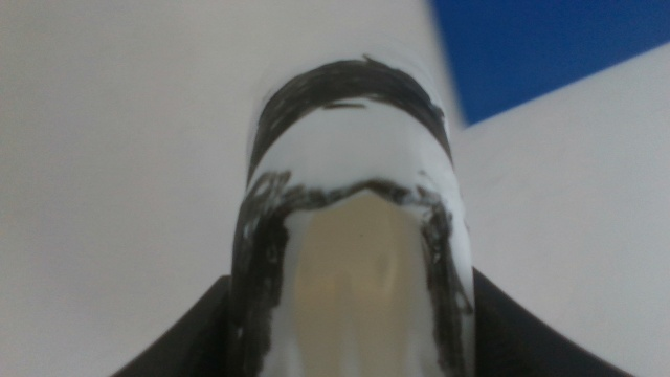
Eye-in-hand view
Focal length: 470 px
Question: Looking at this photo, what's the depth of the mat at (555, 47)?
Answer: About 182 millimeters

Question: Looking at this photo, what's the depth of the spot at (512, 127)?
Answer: About 185 millimeters

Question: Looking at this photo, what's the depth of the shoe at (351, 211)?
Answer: About 90 millimeters

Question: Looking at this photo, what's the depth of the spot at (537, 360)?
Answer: About 77 millimeters

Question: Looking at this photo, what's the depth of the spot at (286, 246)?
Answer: About 89 millimeters

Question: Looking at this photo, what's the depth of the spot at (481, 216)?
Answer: About 195 millimeters

